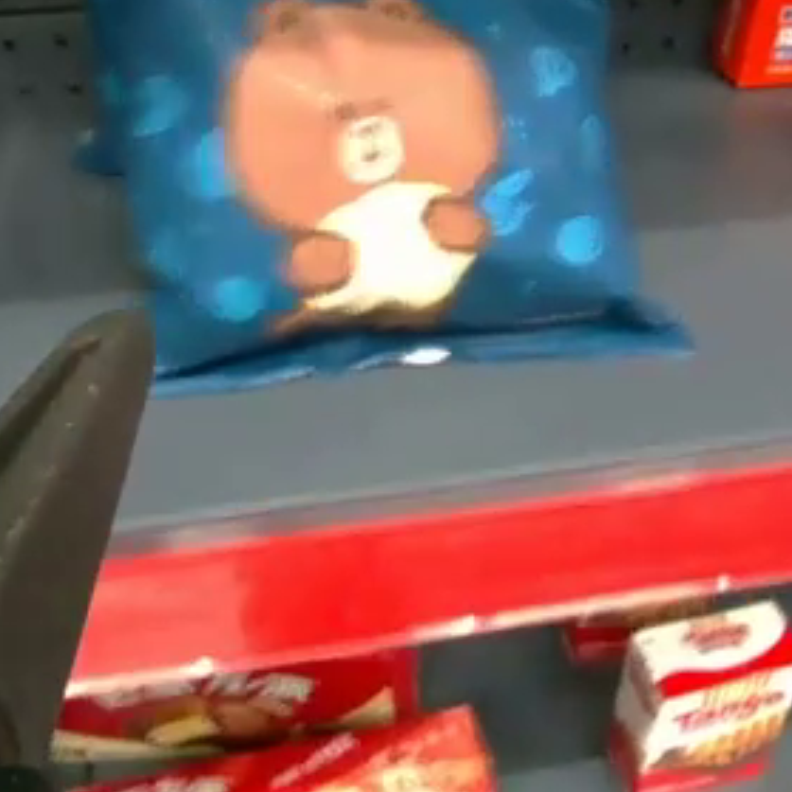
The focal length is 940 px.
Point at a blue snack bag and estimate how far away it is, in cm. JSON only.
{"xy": [353, 12], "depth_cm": 28.1}
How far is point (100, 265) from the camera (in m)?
0.37
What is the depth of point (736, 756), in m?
0.63
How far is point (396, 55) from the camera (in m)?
0.28
